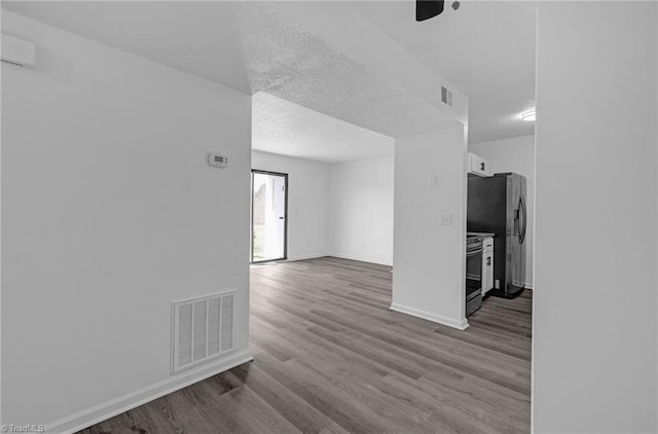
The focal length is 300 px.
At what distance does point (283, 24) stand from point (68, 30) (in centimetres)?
111

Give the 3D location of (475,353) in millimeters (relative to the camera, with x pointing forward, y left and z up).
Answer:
(2480, -1231, -1145)

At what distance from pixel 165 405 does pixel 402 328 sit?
2116 millimetres

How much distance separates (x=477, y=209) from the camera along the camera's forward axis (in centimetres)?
441

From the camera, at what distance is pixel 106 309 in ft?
5.48

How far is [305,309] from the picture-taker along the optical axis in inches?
139

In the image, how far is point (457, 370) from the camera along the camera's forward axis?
220 cm

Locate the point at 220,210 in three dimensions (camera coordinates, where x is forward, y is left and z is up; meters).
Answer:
(2.15, 0.79, 0.05)

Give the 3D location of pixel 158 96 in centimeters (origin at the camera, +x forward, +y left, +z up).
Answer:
(184, 106, 75)

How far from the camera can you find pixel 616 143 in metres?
0.73

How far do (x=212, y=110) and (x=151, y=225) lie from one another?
0.89 m

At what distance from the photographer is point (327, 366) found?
7.34ft

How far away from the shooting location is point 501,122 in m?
4.11

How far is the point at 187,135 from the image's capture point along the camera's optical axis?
1.97 meters

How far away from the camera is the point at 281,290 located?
436 cm

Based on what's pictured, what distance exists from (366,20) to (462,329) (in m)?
2.86

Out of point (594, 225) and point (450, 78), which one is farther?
point (450, 78)

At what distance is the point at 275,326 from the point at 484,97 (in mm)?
3306

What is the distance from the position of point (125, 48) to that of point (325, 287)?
3.74m

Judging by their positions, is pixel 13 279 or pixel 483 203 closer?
pixel 13 279

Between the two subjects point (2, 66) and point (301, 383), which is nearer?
point (2, 66)

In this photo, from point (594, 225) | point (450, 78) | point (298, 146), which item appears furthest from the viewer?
point (298, 146)

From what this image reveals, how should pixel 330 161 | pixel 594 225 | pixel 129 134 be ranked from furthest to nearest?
pixel 330 161
pixel 129 134
pixel 594 225
